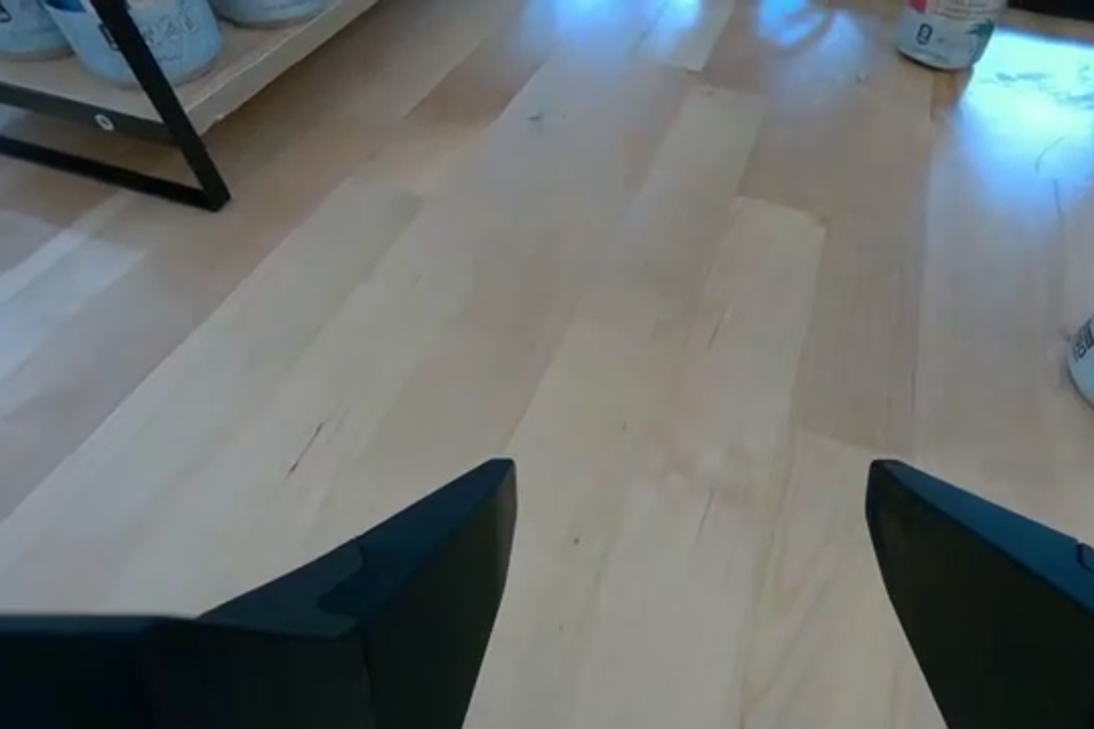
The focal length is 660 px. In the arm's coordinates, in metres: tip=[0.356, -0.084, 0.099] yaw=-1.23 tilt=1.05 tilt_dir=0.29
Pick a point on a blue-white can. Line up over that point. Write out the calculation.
Blue-white can: pixel (169, 31)
Where the gripper would land: (633, 670)
Error right in the picture ≈ -0.197 m
Error up in the picture ≈ 0.223 m
Picture right, in the arm's axes = (cos(yaw), sin(yaw)) = (cos(-1.23), sin(-1.23)) = (0.334, -0.942)
Picture up, in the arm's axes = (-sin(yaw), cos(yaw)) = (0.942, 0.334)
Move = error right × picture right + error up × picture up = -0.197 × (0.334, -0.942) + 0.223 × (0.942, 0.334) = (0.144, 0.260) m
Target = tip + move = (0.356, -0.084) + (0.144, 0.260) = (0.500, 0.176) m
Length of the move = √(0.144² + 0.260²) = 0.297 m
Lined up to begin with (within 0.02 m)? 0.297 ≥ 0.02, so no
